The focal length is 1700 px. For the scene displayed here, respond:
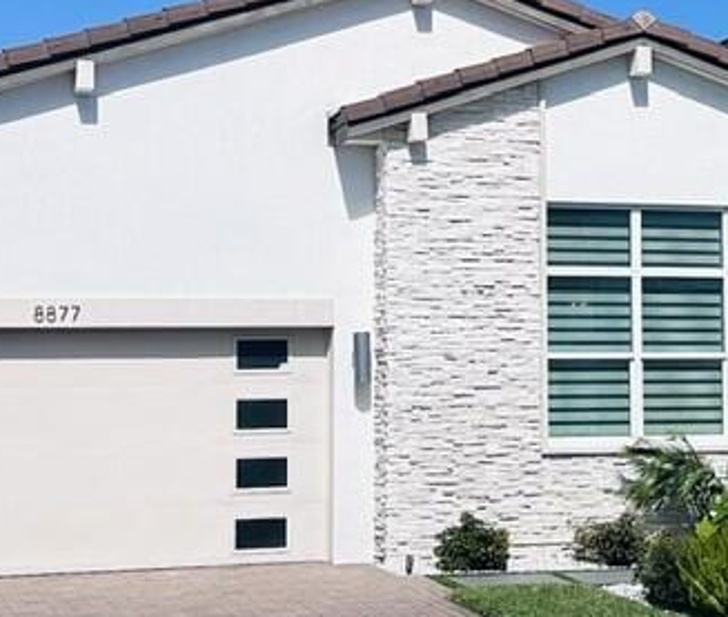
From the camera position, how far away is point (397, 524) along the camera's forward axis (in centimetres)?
1584

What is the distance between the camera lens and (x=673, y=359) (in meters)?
16.9

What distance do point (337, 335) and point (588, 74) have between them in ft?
11.7

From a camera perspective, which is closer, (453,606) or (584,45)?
(453,606)

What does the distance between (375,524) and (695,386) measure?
350 centimetres

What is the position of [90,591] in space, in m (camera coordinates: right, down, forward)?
(-2.36, 2.43, 14.80)

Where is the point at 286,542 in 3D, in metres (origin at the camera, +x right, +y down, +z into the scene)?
(-0.74, 2.22, 16.36)

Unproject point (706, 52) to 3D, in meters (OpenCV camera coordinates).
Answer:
(3.40, -2.54, 16.75)

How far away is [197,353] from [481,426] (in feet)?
9.10

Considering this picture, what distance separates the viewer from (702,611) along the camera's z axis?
523 inches

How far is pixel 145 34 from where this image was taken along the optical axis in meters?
15.9

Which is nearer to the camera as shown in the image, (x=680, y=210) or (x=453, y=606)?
(x=453, y=606)

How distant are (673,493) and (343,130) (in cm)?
461

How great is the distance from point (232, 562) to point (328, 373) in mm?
1993

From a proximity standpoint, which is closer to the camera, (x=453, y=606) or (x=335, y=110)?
(x=453, y=606)

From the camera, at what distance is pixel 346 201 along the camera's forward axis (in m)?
16.4

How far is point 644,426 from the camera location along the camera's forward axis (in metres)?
16.8

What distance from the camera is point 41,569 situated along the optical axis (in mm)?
15738

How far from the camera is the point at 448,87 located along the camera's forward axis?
15954 millimetres

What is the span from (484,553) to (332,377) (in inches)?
86.1

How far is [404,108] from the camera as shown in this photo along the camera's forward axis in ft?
51.9
